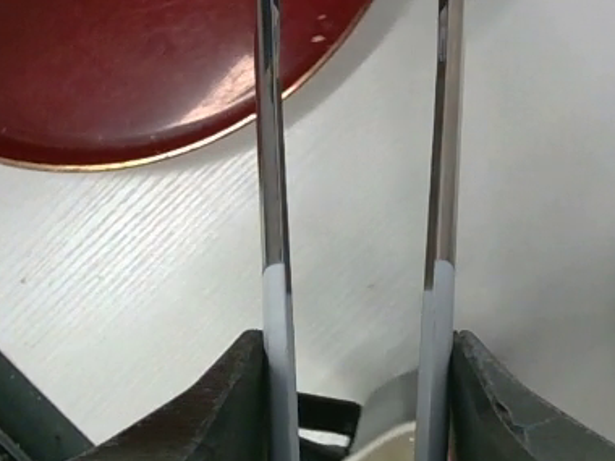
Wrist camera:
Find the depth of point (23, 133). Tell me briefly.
Point (23, 133) sits about 338 mm away.
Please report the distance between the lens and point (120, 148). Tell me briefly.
331 mm from the camera.
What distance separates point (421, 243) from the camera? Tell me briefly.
The depth is 322 mm.
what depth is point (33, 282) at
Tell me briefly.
It's about 344 mm away.
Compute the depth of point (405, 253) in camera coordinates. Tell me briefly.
It's roughly 323 mm from the lens.
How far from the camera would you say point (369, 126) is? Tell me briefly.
Maybe 323 mm.
